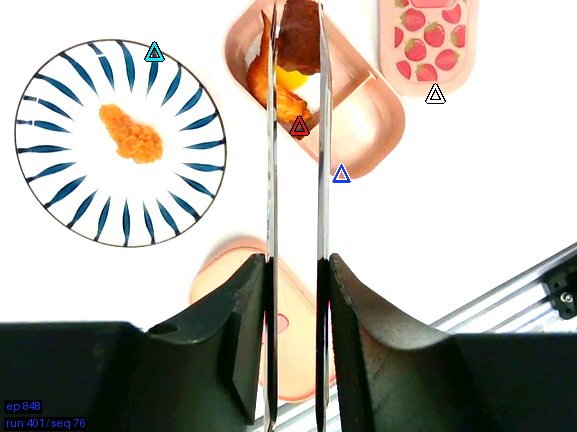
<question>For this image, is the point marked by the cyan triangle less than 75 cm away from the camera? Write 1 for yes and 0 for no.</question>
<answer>1</answer>
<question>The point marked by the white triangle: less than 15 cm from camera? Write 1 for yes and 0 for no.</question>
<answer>0</answer>
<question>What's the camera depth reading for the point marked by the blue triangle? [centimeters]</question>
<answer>37.0 cm</answer>
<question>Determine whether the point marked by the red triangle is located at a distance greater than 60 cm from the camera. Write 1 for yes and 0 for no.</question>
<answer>0</answer>
